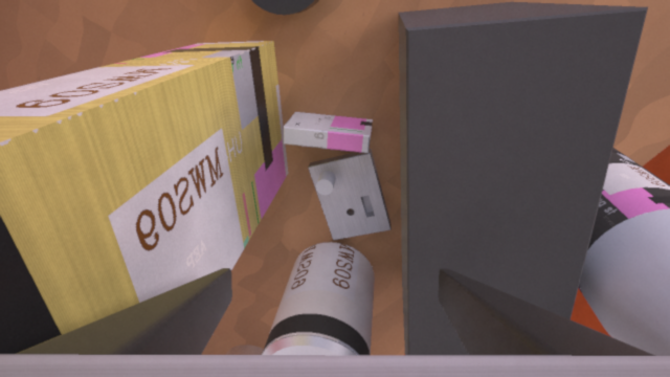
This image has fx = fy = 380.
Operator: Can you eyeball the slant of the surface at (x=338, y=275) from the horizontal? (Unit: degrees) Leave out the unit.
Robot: 90
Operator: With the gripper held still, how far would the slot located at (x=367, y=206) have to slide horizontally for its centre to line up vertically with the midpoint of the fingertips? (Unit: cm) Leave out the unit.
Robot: 5
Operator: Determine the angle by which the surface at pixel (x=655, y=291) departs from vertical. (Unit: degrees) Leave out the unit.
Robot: 25
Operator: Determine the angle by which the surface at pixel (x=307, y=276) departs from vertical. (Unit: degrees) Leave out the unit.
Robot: 0
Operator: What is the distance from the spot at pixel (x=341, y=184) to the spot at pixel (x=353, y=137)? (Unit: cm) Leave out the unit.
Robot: 6
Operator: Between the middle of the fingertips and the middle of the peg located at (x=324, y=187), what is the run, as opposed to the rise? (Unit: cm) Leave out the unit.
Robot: 3
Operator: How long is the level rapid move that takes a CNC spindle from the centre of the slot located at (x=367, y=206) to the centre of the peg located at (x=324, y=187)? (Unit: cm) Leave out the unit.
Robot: 4
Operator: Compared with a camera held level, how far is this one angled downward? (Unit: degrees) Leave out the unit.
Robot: 62
